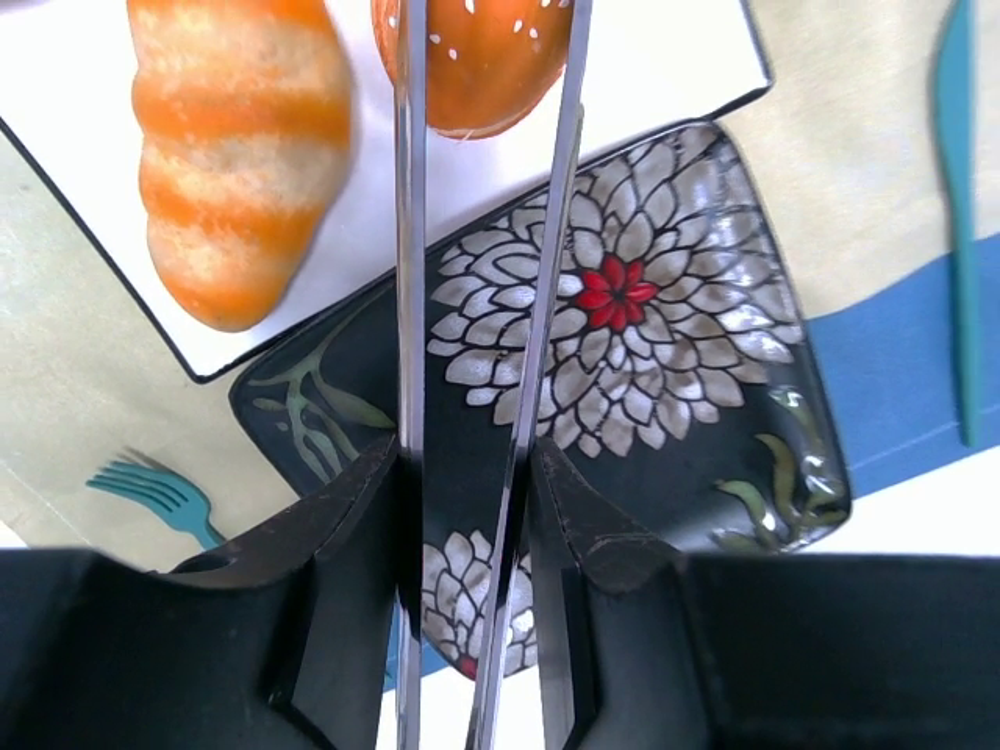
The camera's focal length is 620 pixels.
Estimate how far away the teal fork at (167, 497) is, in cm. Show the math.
Real size ≈ 5.0 cm
Edges: (104, 464), (212, 522)
Apparent size = √((212 - 104)² + (522 - 464)²) = 123 px
Depth = focal length × real size / apparent size = 620 × 5.0 / 123 = 25.2 cm
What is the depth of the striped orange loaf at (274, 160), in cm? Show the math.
Real size ≈ 6.0 cm
Edges: (139, 167), (353, 157)
Apparent size = √((353 - 139)² + (167 - 157)²) = 214 px
Depth = focal length × real size / apparent size = 620 × 6.0 / 214 = 17.4 cm
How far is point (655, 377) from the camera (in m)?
0.24
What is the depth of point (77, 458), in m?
0.25
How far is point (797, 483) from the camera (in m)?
0.26
